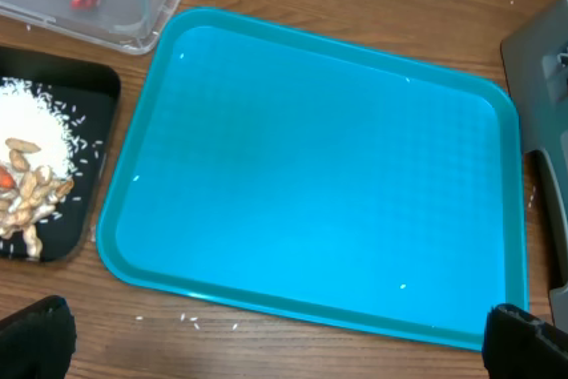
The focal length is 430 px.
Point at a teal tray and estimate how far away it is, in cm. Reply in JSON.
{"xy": [313, 204], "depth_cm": 42.8}
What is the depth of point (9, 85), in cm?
41.7
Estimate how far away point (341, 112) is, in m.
0.47
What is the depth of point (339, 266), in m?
0.41
